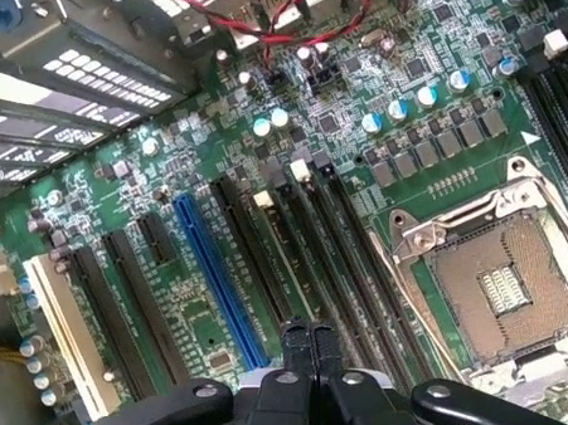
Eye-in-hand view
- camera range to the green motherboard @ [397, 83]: 22.5 centimeters
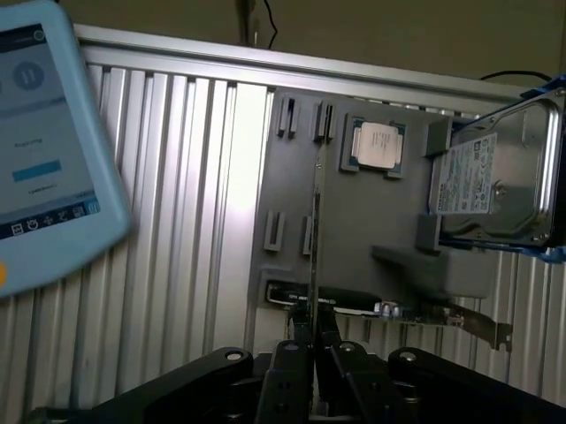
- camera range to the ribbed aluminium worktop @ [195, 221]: 33.6 centimeters
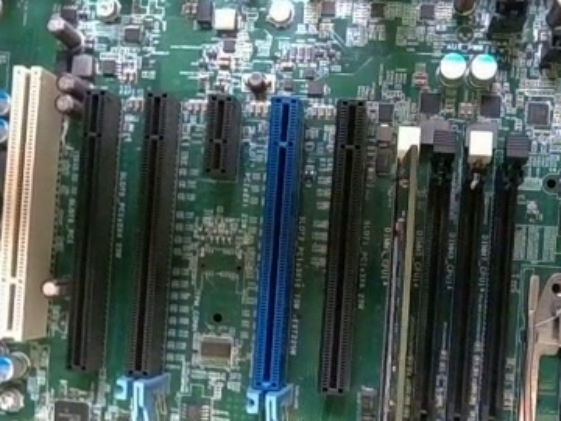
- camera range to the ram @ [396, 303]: 18.5 centimeters
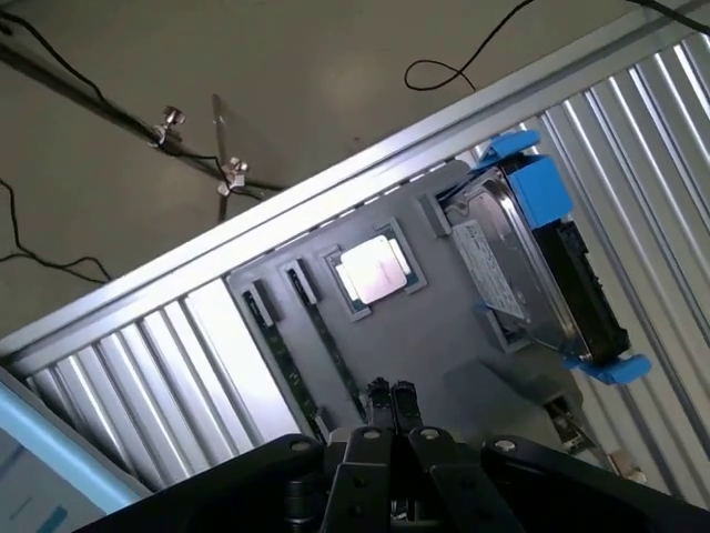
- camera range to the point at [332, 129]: 117.1 centimeters
